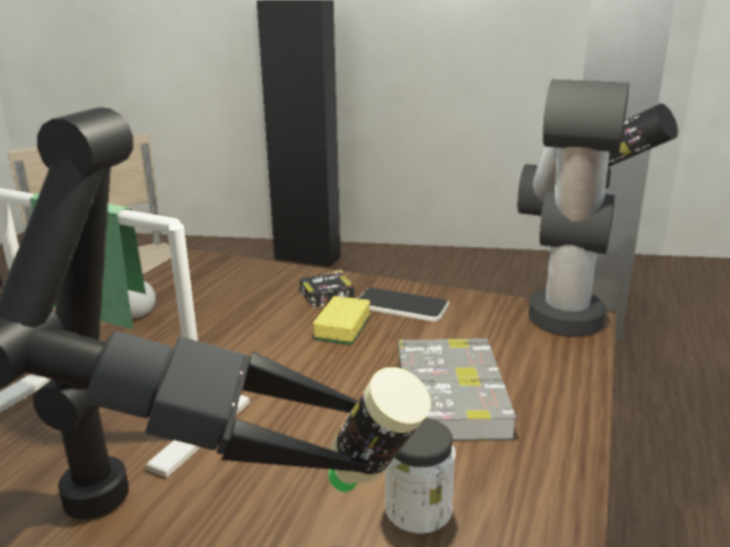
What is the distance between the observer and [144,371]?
0.522 m

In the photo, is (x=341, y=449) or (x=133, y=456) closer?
(x=341, y=449)

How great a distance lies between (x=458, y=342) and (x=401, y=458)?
35.1 centimetres

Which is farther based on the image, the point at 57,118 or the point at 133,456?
the point at 133,456

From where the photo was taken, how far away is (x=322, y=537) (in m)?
0.675

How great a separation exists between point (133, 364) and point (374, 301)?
0.664 meters

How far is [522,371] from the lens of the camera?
0.953 m

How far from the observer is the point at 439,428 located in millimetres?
674

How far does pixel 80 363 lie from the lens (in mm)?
521

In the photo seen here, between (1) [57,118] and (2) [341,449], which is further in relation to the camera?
(2) [341,449]

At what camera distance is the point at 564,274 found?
1.031m

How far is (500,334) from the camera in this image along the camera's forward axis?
1.055m

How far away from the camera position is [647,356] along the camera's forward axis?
2.427 meters

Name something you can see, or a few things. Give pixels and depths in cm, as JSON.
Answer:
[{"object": "bottle", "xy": [380, 425], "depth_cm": 53.7}, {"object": "box", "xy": [326, 288], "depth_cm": 116.3}, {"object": "jar", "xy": [422, 479], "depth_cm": 64.1}, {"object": "book", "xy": [461, 387], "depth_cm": 86.0}]

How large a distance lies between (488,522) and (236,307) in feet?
2.065

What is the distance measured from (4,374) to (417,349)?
1.881 feet

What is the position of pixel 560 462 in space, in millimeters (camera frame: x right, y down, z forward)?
(235, 226, 771)

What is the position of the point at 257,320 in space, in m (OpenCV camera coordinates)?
(-0.185, 0.080, 1.113)
